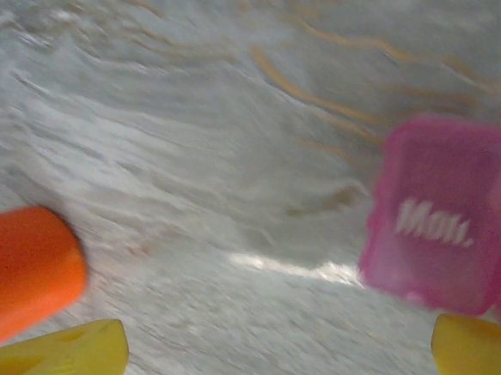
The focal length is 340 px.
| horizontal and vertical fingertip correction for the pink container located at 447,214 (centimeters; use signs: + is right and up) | +4.3, +3.3 |
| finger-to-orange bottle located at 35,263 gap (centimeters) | 10.7 |
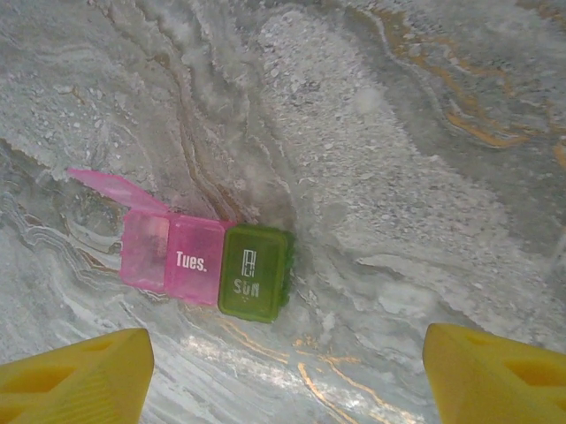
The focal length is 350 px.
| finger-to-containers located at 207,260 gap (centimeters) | 7.6 |
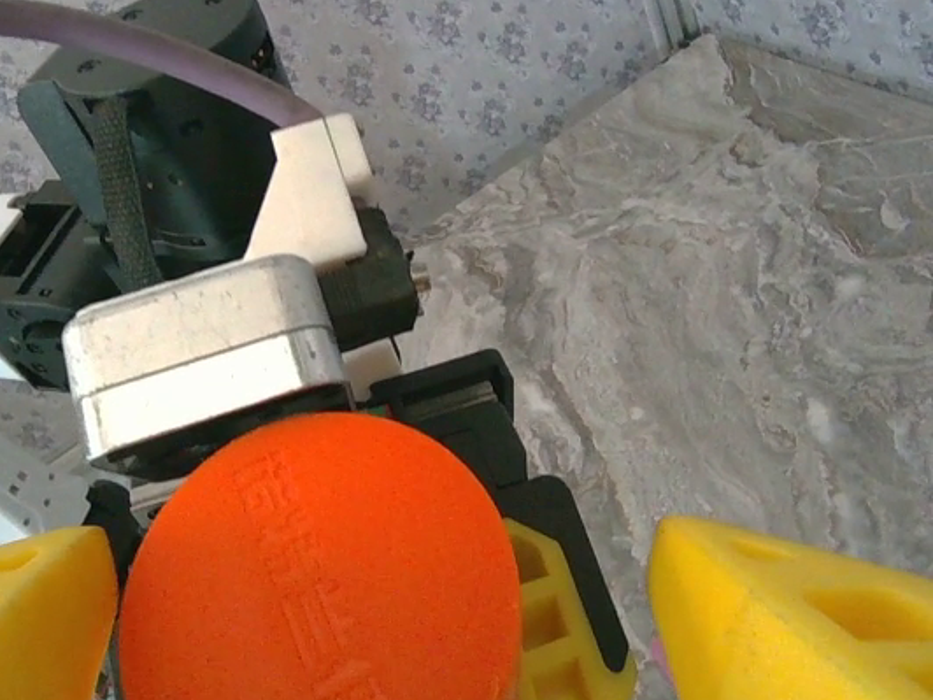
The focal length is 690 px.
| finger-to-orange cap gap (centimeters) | 1.4 |
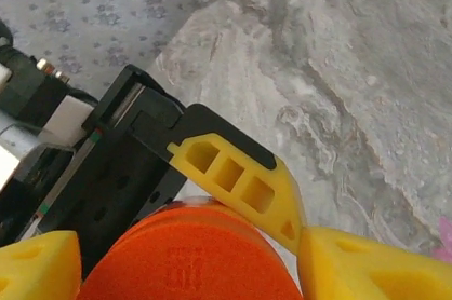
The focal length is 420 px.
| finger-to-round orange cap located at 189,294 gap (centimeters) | 1.1 |
